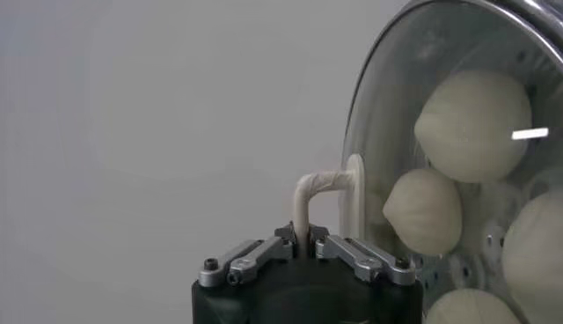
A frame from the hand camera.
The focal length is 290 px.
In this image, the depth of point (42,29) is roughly 0.462 meters.
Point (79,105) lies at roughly 0.467 meters from the camera.
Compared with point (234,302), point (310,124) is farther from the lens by 0.357 meters.
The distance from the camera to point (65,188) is 0.470 meters.
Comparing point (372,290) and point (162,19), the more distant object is point (162,19).
